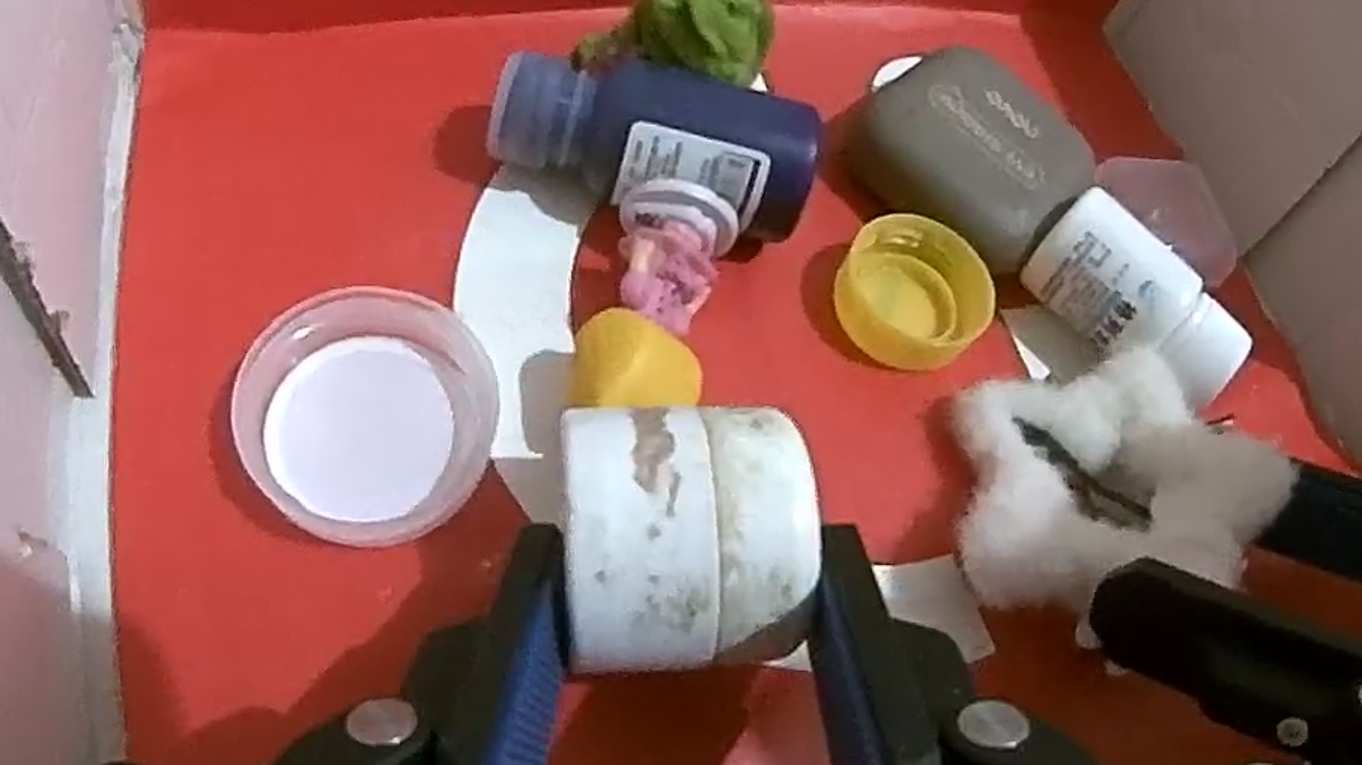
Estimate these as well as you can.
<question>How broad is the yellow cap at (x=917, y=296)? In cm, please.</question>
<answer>Around 3.0 centimeters</answer>
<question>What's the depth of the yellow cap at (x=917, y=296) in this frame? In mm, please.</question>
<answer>Around 175 millimeters</answer>
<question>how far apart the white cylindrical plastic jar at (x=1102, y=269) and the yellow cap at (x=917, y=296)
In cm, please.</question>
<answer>Around 3.7 centimeters</answer>
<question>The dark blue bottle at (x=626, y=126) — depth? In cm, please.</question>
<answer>Around 15.6 centimeters</answer>
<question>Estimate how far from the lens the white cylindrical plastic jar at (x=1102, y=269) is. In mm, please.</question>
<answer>Around 166 millimeters</answer>
